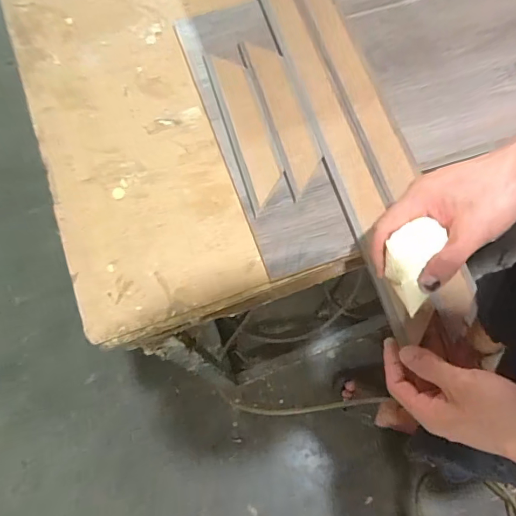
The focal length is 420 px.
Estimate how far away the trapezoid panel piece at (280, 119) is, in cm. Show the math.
Edges: (243, 42), (301, 195)
Actual size ≈ 18.5 cm
Size in the image = √((301 - 243)² + (195 - 42)²) = 164 px
Depth = focal length × actual size / size in the image = 420 × 18.5 / 164 = 47.4 cm
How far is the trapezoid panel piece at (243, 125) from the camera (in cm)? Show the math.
Edges: (205, 55), (259, 212)
Actual size ≈ 18.8 cm
Size in the image = √((259 - 205)² + (212 - 55)²) = 166 px
Depth = focal length × actual size / size in the image = 420 × 18.8 / 166 = 47.6 cm
